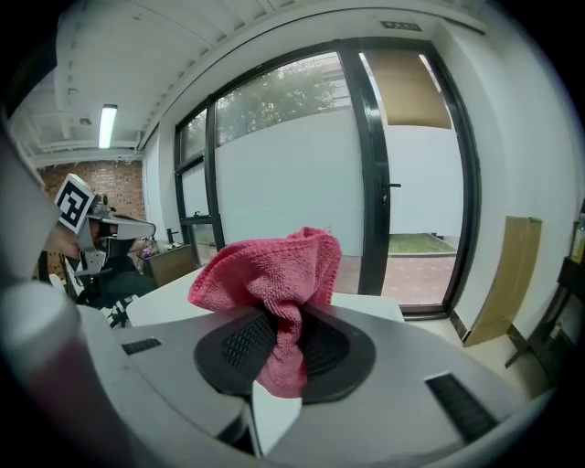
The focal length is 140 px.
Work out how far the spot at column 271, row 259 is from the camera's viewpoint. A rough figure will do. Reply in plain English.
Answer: 0.08 m.
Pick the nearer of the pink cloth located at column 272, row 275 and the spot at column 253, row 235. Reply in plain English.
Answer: The pink cloth located at column 272, row 275 is closest.
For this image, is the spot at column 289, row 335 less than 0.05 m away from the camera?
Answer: no
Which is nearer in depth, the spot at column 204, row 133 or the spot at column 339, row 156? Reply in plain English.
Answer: The spot at column 339, row 156, it seems.
